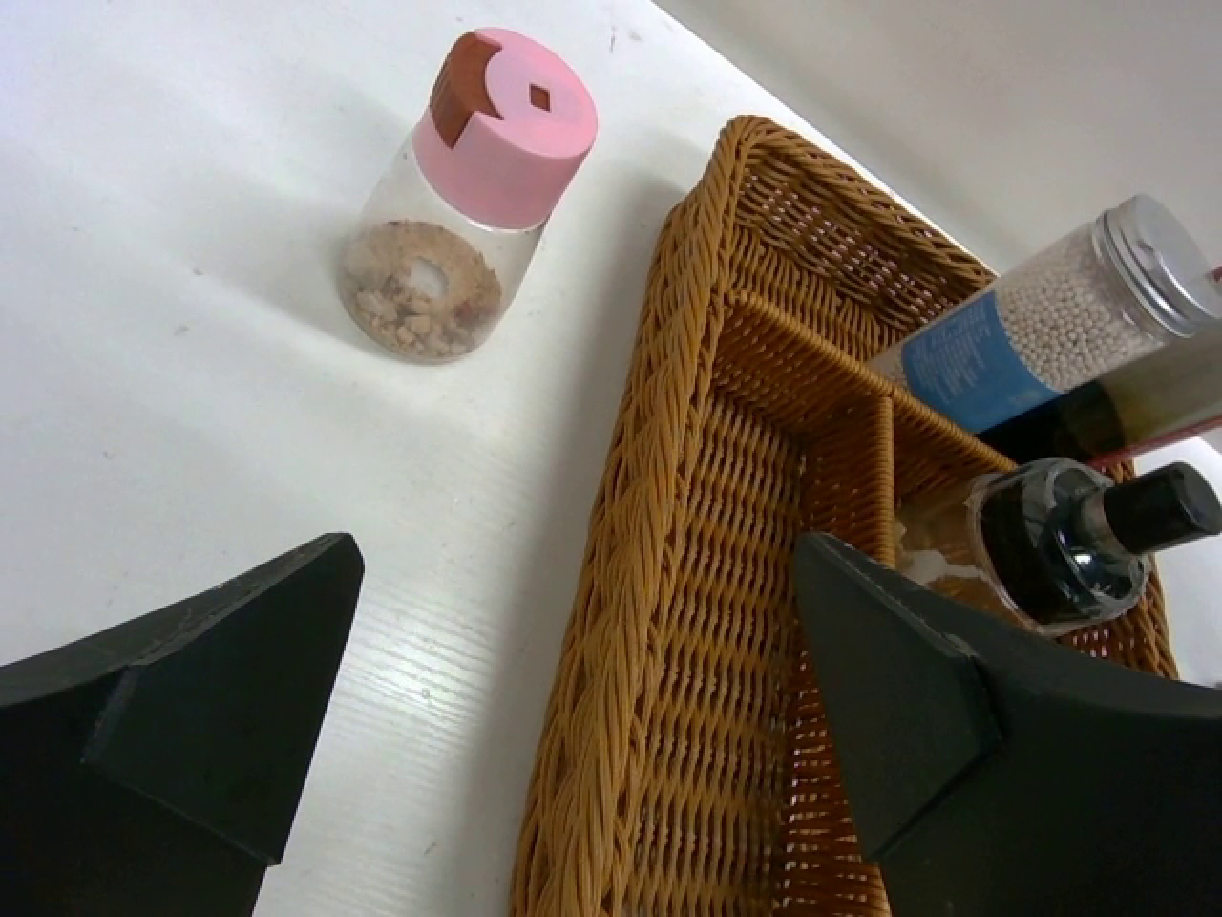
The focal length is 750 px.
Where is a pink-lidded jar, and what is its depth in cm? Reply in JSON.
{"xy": [455, 214], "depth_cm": 22.6}
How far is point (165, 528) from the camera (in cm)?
22.2
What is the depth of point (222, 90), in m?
0.288
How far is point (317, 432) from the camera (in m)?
0.256
